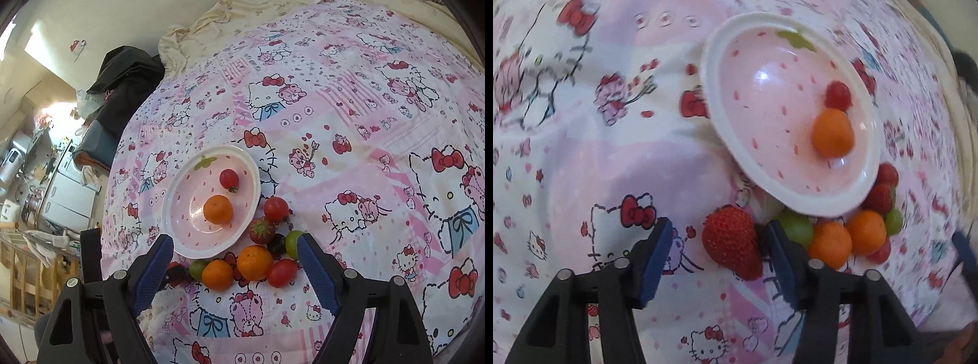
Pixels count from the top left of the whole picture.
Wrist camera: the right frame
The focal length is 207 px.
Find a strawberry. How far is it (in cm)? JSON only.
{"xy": [732, 247], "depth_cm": 10.8}
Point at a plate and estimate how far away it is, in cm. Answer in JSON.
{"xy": [717, 103], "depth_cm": 13.0}
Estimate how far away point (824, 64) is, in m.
0.19
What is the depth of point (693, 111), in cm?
13.9
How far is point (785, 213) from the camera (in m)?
0.14
